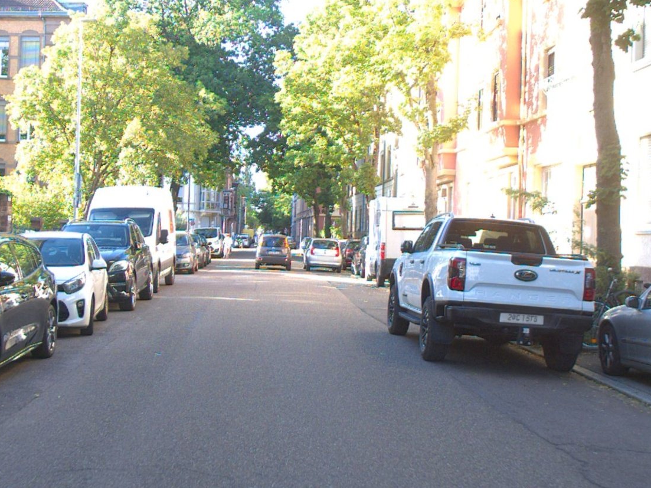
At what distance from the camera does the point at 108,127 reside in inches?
1560

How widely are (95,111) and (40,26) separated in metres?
27.7

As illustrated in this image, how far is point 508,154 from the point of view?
3002cm

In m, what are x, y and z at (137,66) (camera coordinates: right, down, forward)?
(-7.99, -7.18, 40.17)

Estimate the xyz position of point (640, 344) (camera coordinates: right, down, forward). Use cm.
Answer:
(364, 111, 1125)

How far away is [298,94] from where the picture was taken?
1619 inches

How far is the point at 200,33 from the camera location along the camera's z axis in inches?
2673

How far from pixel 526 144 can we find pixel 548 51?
2913mm

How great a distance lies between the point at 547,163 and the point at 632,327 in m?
17.0

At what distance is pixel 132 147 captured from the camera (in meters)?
38.9

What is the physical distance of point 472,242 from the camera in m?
13.0

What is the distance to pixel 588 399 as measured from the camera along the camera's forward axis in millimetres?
9773

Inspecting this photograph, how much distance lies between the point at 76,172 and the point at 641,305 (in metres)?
33.5

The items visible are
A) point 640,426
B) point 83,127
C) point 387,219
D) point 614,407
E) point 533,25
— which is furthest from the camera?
point 83,127

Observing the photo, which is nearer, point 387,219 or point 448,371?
point 448,371

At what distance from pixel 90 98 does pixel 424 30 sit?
18645 mm

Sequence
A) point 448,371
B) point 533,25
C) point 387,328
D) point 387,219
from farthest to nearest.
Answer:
point 387,219
point 533,25
point 387,328
point 448,371

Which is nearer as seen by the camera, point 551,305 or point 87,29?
point 551,305

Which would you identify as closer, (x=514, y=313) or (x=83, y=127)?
(x=514, y=313)

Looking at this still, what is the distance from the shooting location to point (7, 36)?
213 feet

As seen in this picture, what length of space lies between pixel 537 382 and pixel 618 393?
852mm

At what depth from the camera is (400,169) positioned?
56.0 m

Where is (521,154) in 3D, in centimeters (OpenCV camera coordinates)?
(604, -264, 2967)
